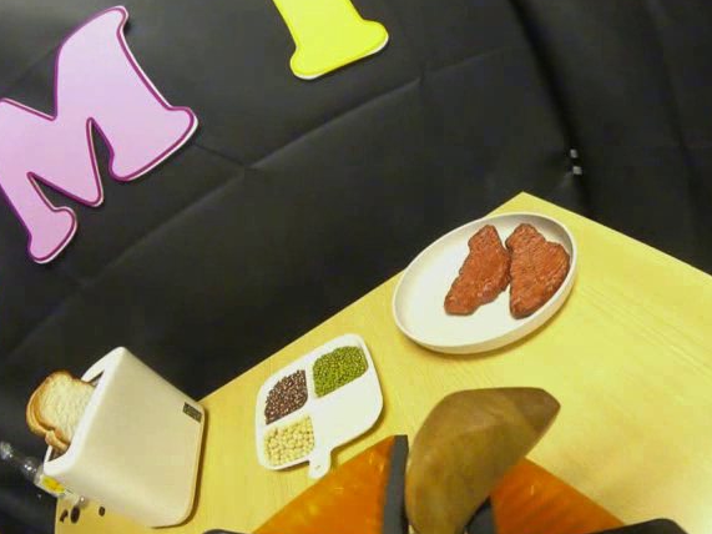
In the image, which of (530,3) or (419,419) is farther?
(530,3)

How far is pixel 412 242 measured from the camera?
65.5 centimetres

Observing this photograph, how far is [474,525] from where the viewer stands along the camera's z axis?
80 millimetres

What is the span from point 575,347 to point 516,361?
5.0 centimetres

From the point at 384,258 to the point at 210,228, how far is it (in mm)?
281

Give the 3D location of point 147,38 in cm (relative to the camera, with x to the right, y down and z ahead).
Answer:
(-32.9, -37.2, 43.6)

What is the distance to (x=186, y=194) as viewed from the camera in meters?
0.535

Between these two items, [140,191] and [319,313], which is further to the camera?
[319,313]

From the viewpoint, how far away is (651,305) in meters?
0.253

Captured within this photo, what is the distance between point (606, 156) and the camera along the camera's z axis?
0.637m

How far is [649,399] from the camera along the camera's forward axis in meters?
0.199

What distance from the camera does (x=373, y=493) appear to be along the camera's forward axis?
101 mm

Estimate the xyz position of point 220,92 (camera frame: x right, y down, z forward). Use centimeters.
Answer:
(-20.4, -27.5, 50.0)

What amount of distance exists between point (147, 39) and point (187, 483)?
2.163ft

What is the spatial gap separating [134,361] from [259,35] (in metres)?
0.524

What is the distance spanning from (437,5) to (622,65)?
1.104 feet

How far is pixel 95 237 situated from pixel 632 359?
26.40 inches

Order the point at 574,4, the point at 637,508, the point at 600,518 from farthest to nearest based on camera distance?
the point at 574,4, the point at 637,508, the point at 600,518

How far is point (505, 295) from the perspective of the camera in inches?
13.85

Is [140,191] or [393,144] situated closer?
[140,191]

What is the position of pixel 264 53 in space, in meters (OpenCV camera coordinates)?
(-0.147, -0.347, 0.496)

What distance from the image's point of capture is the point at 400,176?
61.4 centimetres

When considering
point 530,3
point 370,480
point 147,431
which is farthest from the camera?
point 530,3
